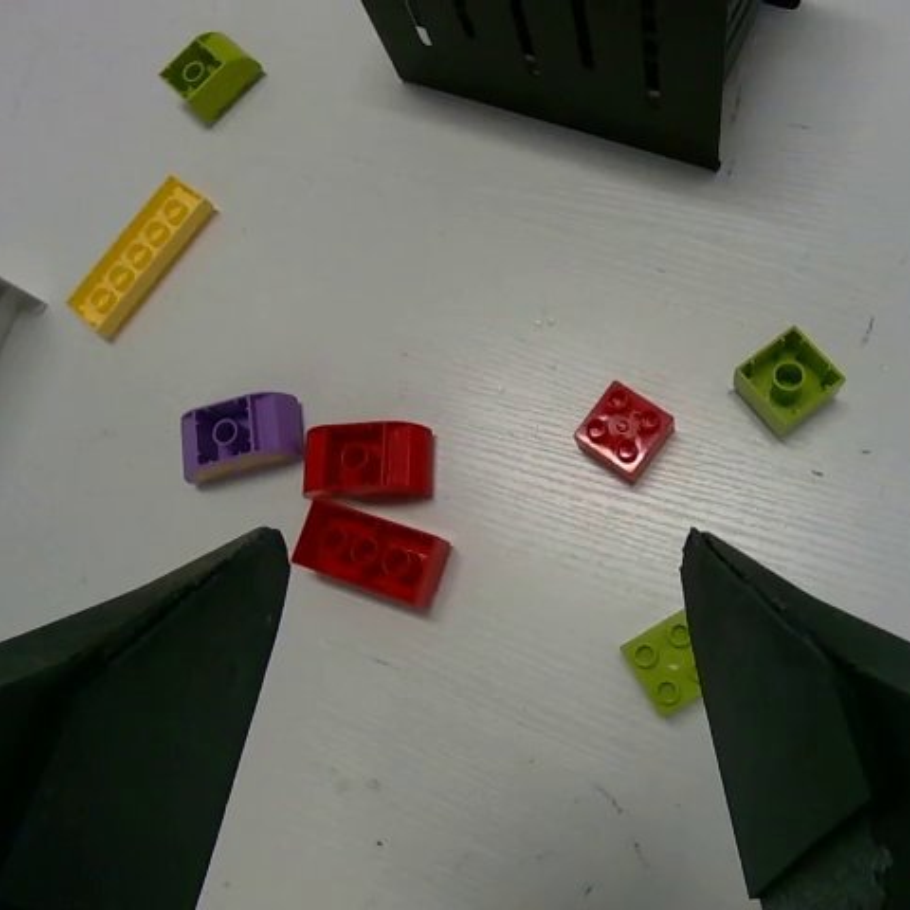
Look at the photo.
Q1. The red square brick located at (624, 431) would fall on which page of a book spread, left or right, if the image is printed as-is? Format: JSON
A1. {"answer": "right"}

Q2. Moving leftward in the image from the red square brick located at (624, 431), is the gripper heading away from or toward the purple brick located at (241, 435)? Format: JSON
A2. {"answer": "toward"}

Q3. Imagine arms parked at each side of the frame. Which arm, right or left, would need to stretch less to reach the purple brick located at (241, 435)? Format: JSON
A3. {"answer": "left"}

